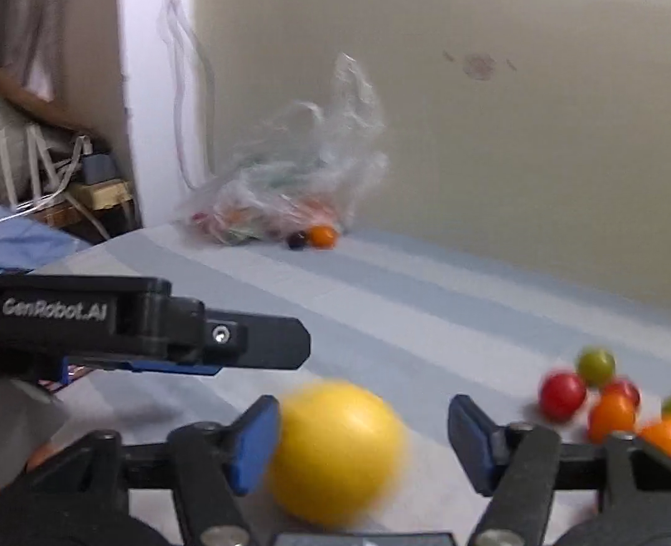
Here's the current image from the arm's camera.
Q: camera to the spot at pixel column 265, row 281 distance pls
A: 0.461 metres.
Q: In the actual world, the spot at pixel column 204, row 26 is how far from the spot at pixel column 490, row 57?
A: 0.562 metres.
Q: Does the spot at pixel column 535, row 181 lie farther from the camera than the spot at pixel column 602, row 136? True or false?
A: True.
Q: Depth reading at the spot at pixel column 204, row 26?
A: 0.756 metres.
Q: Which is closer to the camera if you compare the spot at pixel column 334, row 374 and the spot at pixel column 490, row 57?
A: The spot at pixel column 334, row 374.
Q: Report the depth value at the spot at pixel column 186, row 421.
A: 0.263 metres.
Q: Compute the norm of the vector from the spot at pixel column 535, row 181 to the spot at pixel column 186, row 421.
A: 0.409 metres.
